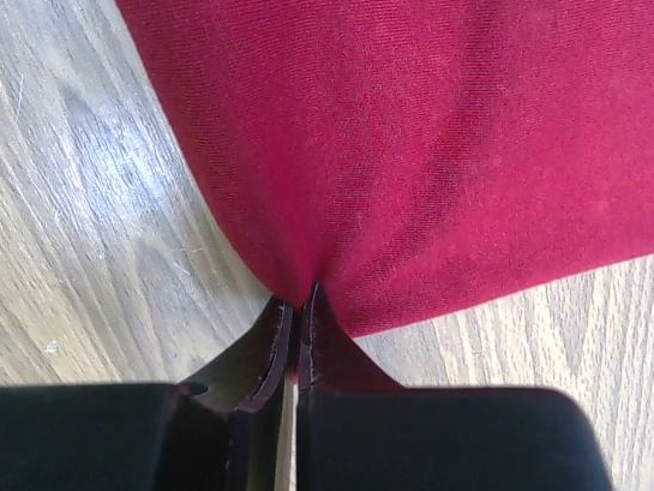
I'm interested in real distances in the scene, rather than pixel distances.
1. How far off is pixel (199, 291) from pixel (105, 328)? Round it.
3 cm
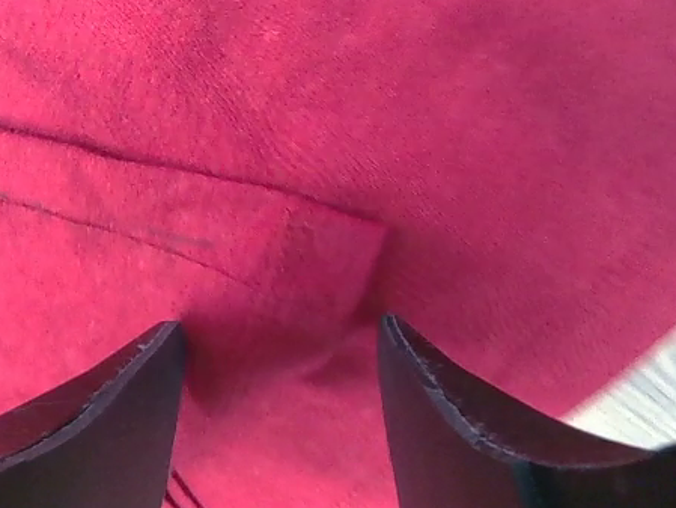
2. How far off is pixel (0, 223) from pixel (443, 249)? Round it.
12 cm
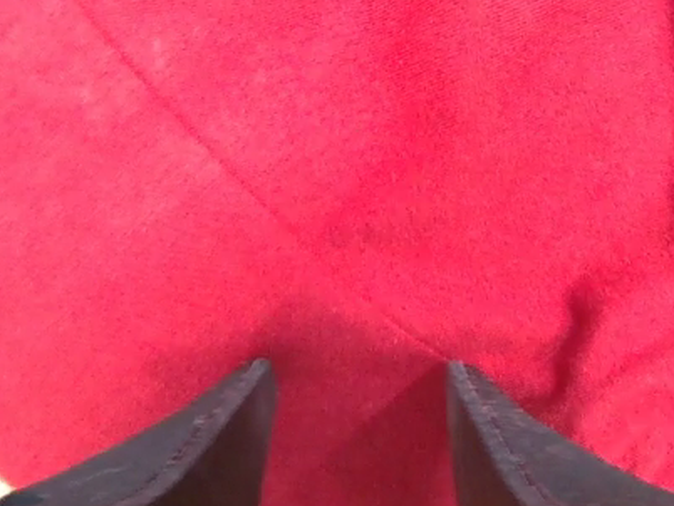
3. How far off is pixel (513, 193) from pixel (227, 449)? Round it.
9 cm
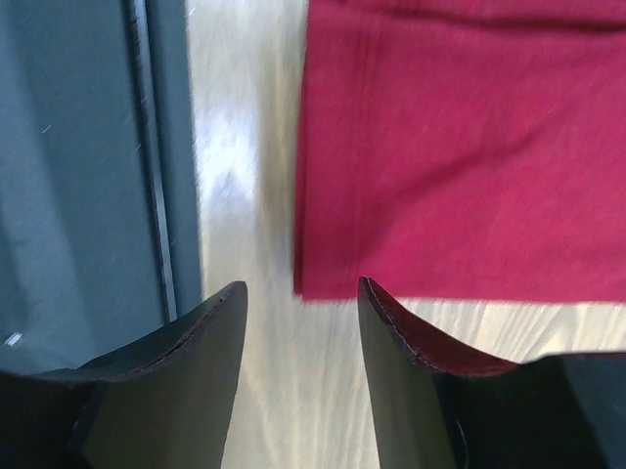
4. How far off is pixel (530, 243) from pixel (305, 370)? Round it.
13 cm
